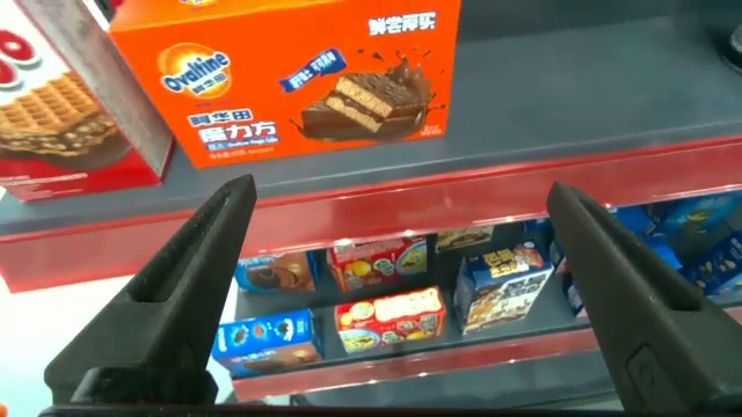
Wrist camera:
With the least rotation, the arm should get the wafer box seen at (86, 137) off the edge of the image. Should the camera yaw left or right? Return JSON.
Answer:
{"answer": "right"}
If the image were mirrored left to right before planning, on which side, left or right, would the wafer box seen at (86, 137) appear? Return JSON.
Answer:
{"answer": "right"}
